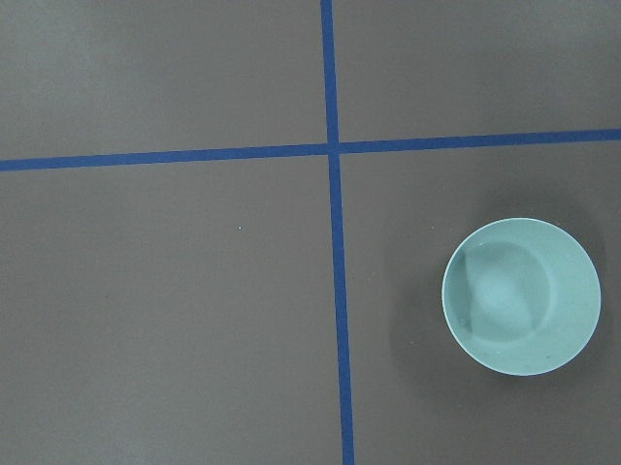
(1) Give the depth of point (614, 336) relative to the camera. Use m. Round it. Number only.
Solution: 0.38
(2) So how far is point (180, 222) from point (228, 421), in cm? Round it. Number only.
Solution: 18
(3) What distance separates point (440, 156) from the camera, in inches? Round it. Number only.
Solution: 15
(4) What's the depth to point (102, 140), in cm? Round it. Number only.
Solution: 40
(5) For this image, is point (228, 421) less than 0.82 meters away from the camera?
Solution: yes
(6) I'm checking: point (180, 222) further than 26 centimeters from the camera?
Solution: yes
